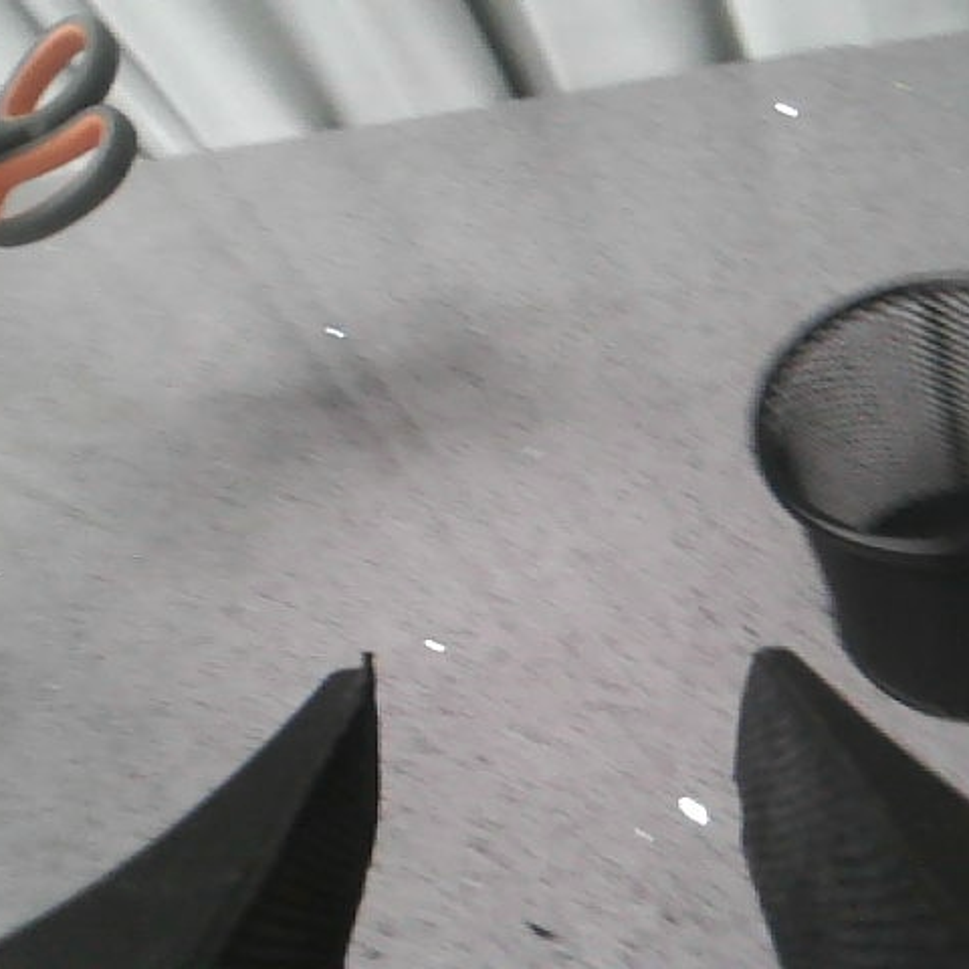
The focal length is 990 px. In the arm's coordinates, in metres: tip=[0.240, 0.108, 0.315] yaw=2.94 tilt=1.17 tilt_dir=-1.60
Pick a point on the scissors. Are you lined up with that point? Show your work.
Scissors: at (21, 140)
Going straight down, the gripper lands: below the picture
Error right in the picture: about -0.173 m
Error up in the picture: about 0.241 m
Picture right, in the arm's axes = (cos(yaw), sin(yaw)) = (cos(2.94), sin(2.94)) = (-0.980, 0.200)
Picture up, in the arm's axes = (-sin(yaw), cos(yaw)) = (-0.200, -0.980)
Move = error right * picture right + error up * picture up = -0.173 * (-0.980, 0.200) + 0.241 * (-0.200, -0.980) = (0.121, -0.271) m
New position = tip + move = (0.240, 0.108) + (0.121, -0.271) = (0.361, -0.163) m
Length of the move = sqrt(0.121^2 + (-0.271)^2) = 0.297 m
Lined up (within 0.02 m)? 0.297 >= 0.02, so no
